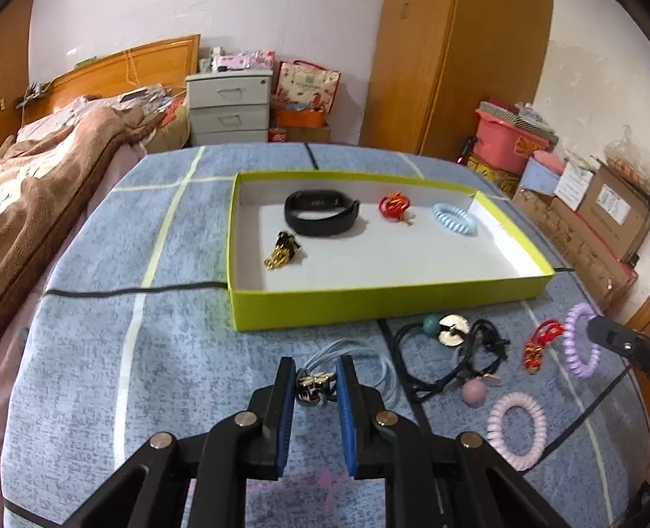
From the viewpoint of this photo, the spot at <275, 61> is 1271 mm away.
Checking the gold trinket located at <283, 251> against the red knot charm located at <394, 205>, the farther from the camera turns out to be the red knot charm.
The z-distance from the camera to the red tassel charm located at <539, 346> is 166 mm.
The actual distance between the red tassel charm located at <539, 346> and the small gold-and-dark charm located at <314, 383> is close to 183 mm.
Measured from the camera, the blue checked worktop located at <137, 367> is 120 mm away.
